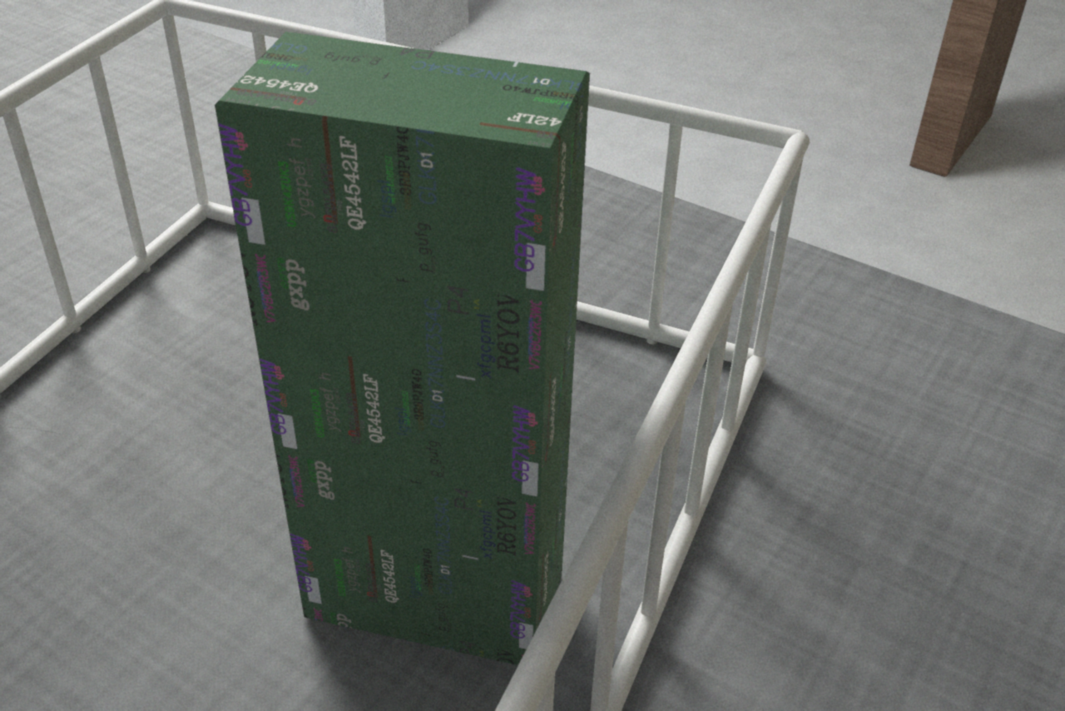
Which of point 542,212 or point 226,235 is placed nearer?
point 542,212

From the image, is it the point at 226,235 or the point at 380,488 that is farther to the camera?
the point at 226,235

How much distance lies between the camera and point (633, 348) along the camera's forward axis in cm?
49.4

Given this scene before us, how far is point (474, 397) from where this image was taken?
0.300 metres

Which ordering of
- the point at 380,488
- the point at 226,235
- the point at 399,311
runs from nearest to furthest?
the point at 399,311, the point at 380,488, the point at 226,235

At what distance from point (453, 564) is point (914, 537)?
0.578 feet

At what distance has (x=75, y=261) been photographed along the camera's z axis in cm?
53.5

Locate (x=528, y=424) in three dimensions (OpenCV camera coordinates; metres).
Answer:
(-0.001, 0.018, 0.301)

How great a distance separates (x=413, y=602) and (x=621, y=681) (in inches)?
2.72

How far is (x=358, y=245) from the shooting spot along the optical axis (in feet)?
0.909

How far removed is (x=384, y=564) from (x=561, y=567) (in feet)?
0.222

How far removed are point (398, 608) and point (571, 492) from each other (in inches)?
3.53

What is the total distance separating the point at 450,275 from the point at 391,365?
0.036 metres

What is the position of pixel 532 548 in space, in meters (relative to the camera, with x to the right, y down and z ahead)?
(0.000, 0.055, 0.332)

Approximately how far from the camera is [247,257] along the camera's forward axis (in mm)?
288

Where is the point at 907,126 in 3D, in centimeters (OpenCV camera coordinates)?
(65.6, -40.0, 201.8)

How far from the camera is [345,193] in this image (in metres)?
0.268

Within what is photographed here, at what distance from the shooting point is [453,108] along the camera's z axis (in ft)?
0.856

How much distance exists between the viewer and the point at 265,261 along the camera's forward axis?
28.8 centimetres

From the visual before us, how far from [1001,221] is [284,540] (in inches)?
64.14

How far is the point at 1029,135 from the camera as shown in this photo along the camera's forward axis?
200.3 cm

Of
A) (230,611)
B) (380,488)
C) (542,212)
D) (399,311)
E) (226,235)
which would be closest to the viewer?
(542,212)

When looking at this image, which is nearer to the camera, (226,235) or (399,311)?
(399,311)
